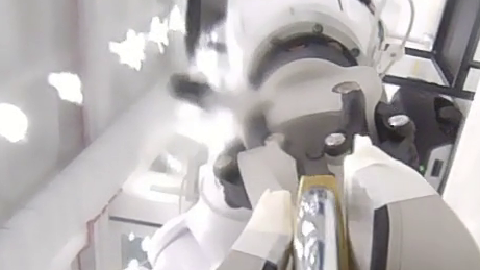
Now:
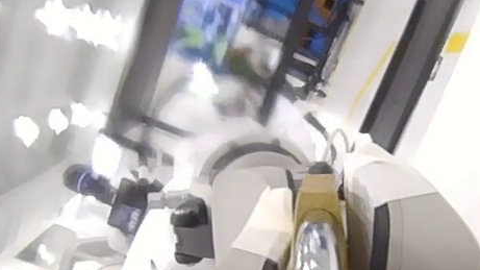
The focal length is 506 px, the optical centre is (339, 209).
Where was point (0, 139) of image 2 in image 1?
[109, 61]
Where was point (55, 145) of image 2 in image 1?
[161, 54]
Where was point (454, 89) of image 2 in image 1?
out of view
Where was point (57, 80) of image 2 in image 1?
out of view
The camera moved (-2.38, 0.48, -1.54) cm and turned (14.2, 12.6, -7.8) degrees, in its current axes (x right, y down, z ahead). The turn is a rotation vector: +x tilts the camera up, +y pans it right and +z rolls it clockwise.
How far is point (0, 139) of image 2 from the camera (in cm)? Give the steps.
Same point in image 1: (109, 61)
Lens distortion: too large to triangulate
Estimated depth ≈ 542.3 cm
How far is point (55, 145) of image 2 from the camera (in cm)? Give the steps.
Same point in image 1: (161, 54)
Lens distortion: too large to triangulate
Estimated depth ≈ 586.5 cm
